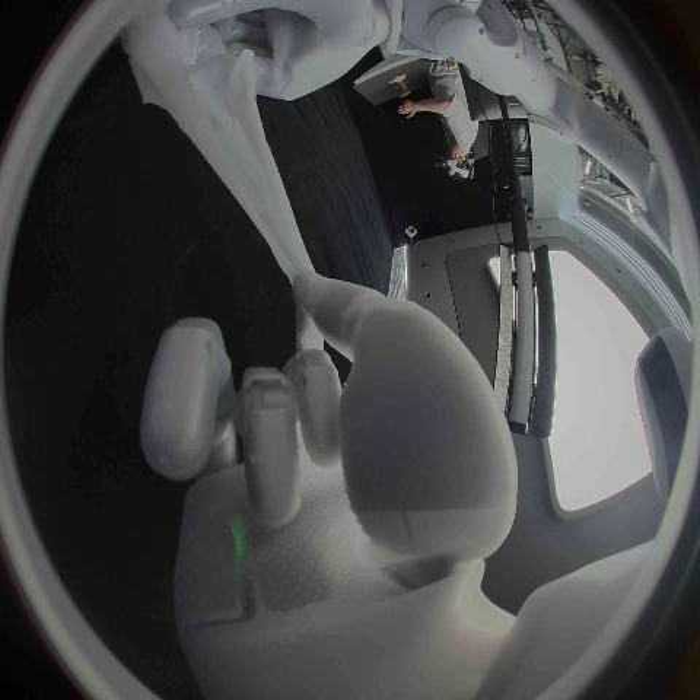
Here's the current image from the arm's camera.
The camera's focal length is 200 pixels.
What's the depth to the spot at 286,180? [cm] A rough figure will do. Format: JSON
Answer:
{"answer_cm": 75}
